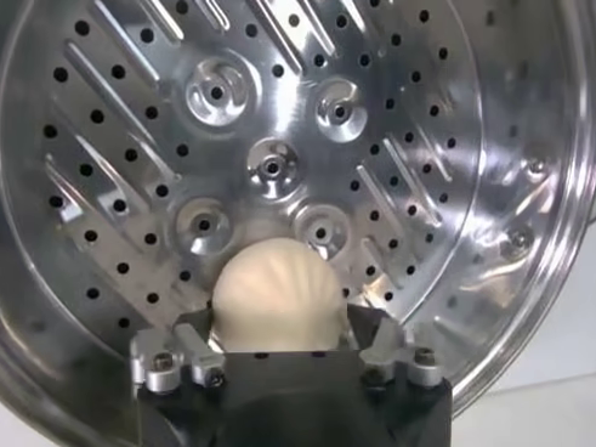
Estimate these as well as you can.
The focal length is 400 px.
<question>how far away is the bun near (278, 294) from the camera in this shot
(Unit: cm)</question>
<answer>22 cm</answer>
<question>How far is point (387, 165) from me, looking through this camera in cm?</question>
<answer>26 cm</answer>
<question>Who's farther from the camera here, point (130, 261) or point (481, 180)?</question>
<answer>point (481, 180)</answer>
